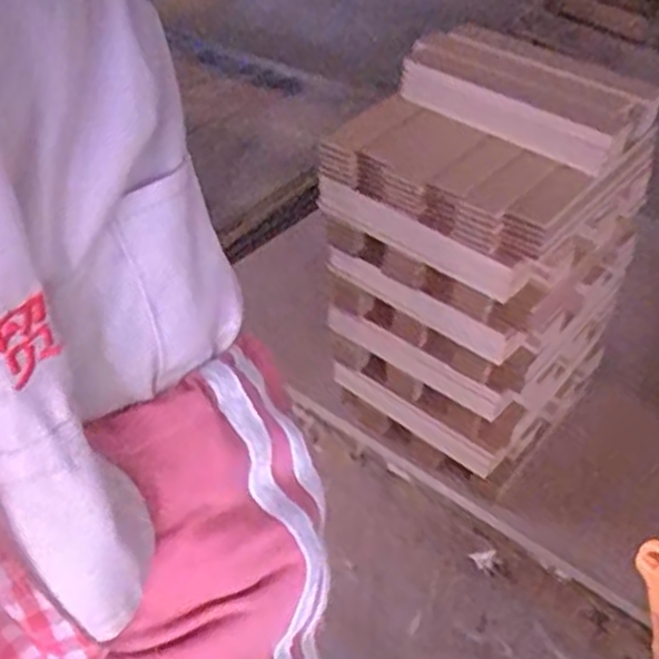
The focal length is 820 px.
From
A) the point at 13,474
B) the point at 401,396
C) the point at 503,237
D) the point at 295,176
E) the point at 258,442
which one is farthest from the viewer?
the point at 401,396

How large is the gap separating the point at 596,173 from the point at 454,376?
0.580 ft

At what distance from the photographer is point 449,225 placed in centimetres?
50.4

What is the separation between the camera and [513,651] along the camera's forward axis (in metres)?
0.73

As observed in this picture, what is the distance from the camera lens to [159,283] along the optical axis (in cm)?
23.0

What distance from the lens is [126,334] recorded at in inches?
8.86

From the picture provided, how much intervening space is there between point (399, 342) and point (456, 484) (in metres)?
0.13

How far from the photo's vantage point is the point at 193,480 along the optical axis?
24.6 cm

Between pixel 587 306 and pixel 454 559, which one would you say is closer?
pixel 587 306

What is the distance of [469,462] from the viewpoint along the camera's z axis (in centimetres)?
62.7

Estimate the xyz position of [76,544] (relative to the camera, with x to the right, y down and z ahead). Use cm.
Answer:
(-6.4, 5.4, 20.8)

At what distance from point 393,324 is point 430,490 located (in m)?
0.16

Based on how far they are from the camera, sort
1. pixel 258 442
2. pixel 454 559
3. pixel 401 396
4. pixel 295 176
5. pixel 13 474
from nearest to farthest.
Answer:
pixel 13 474 → pixel 258 442 → pixel 295 176 → pixel 401 396 → pixel 454 559

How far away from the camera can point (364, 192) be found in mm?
537

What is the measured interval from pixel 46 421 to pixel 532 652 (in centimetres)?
63.3

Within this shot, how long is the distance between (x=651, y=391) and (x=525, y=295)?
0.26 m

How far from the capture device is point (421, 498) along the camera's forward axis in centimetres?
70.4

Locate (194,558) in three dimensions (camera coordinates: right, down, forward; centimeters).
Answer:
(-4.1, 6.9, 24.9)

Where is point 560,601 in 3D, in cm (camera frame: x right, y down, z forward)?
(18.4, 21.6, 64.7)

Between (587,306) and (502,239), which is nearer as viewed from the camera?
(502,239)

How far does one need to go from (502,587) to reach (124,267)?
0.56 m

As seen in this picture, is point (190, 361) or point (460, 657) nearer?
point (190, 361)

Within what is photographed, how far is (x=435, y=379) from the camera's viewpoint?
0.61 meters
